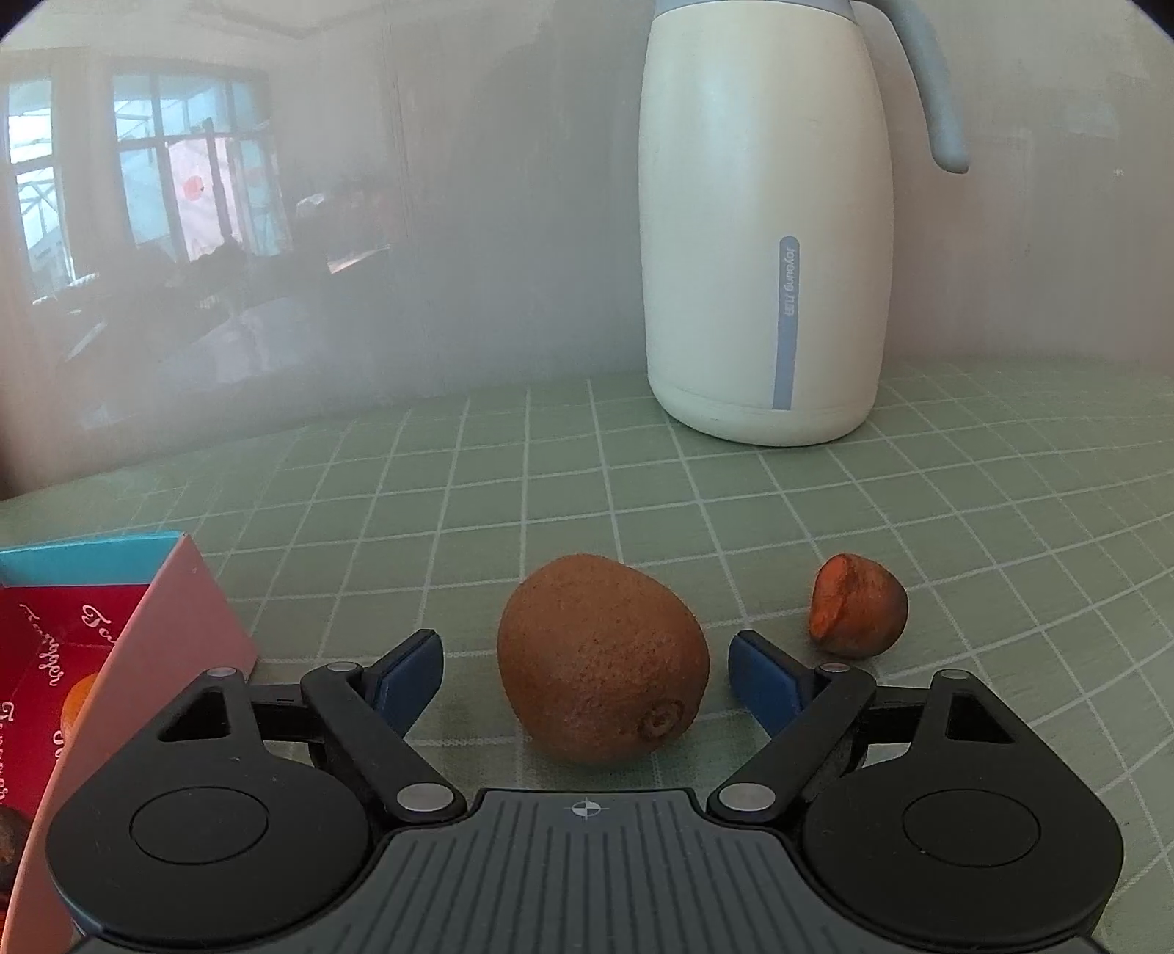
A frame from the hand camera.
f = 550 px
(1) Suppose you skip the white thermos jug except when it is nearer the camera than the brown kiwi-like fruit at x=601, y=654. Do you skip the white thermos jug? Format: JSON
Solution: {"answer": "yes"}
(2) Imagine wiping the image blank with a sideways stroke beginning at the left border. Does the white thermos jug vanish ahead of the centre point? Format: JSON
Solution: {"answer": "no"}
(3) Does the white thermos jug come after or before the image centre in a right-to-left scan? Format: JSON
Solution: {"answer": "before"}
